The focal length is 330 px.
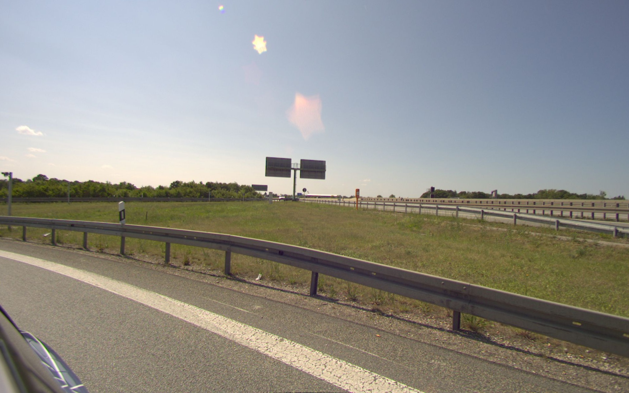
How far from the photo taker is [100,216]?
22.8 metres

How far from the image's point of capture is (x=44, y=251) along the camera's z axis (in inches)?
344

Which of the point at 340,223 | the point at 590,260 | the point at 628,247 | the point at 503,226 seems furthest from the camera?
the point at 340,223

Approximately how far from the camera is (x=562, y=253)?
8527mm

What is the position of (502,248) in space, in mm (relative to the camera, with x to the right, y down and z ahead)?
(5194, 1382, 8811)

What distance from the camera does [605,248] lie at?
847 cm

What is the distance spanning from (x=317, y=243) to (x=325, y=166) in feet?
216

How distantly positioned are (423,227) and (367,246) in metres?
7.36

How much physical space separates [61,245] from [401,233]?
11.3m

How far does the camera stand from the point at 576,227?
11.4 m

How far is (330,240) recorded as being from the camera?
9.90m

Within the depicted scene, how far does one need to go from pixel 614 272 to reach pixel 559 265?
2.82 feet

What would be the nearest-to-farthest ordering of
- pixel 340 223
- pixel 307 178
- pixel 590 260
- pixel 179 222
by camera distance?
1. pixel 590 260
2. pixel 340 223
3. pixel 179 222
4. pixel 307 178

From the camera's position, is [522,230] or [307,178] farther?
[307,178]

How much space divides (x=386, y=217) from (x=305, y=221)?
19.6 feet

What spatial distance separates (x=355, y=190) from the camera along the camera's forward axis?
30386 millimetres

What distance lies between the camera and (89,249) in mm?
9249

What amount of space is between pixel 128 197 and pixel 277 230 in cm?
5055

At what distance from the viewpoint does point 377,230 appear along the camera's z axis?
13.5 m

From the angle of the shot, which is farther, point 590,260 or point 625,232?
point 625,232

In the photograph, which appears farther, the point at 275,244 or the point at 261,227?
the point at 261,227

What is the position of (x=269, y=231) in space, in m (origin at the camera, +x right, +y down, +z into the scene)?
(-1.62, 1.40, 13.04)

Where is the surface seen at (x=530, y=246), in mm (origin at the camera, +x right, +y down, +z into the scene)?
(6645, 1477, 9823)
